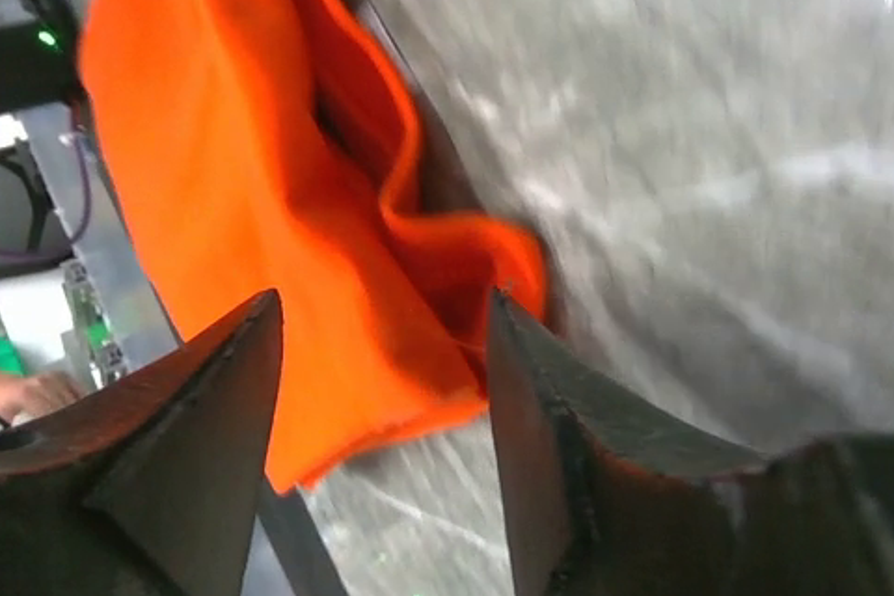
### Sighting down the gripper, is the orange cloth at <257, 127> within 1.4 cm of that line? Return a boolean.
false

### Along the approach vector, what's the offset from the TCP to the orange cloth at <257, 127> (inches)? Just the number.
1.8

